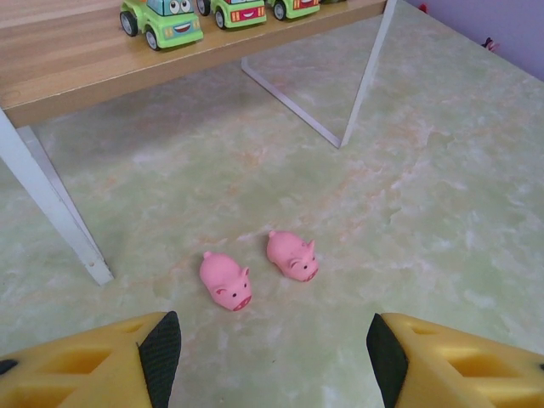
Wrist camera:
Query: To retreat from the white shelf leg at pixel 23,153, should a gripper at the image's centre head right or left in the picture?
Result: right
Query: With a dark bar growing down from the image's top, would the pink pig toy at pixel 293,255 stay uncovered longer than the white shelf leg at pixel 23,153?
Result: yes
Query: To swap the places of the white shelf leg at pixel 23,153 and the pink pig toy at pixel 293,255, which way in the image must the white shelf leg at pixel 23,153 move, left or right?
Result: right
